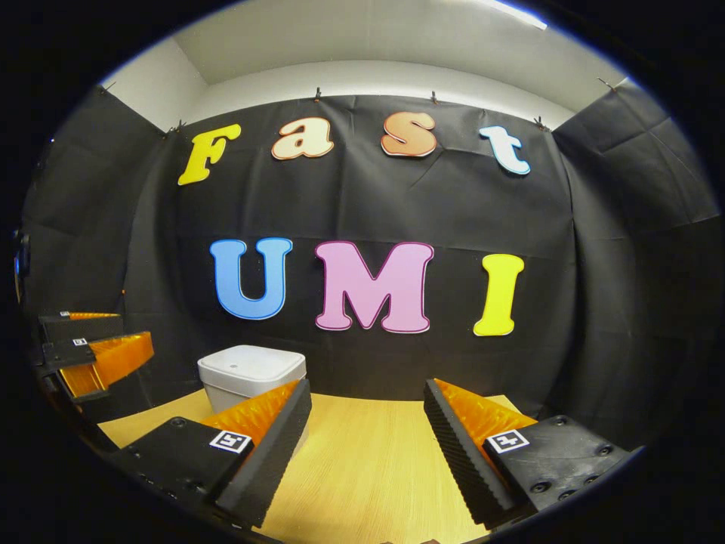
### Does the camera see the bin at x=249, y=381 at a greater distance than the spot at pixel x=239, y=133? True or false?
False.

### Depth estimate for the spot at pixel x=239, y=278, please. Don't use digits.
Seven hundred forty-seven millimetres.

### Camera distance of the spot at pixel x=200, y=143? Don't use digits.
Seven hundred forty-five millimetres.

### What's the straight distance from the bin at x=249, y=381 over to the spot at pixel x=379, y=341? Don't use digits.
Four hundred sixty-four millimetres.

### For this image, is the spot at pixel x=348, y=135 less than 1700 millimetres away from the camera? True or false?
True.

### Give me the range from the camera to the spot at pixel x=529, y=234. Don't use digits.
Seven hundred five millimetres.

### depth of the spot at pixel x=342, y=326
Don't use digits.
Seven hundred fifty millimetres.

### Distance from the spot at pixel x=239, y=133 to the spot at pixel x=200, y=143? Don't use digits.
Two hundred nineteen millimetres.

